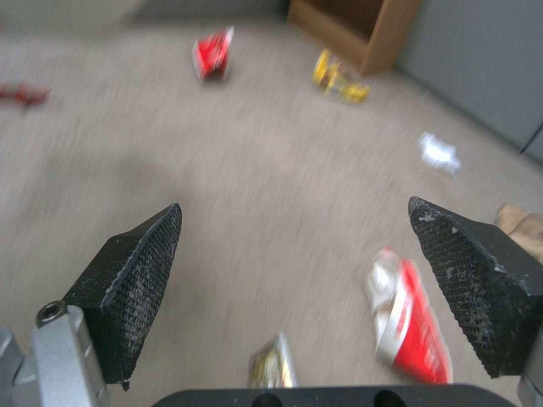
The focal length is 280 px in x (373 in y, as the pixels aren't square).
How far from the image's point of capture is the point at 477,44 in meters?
0.937

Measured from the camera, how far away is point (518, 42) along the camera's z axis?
0.868m

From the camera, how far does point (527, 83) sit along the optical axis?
880 mm

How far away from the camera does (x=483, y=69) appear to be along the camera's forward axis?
3.093ft

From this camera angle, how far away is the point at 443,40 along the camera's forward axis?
100.0cm

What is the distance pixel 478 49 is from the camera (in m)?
0.939

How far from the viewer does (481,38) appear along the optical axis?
92.6 centimetres
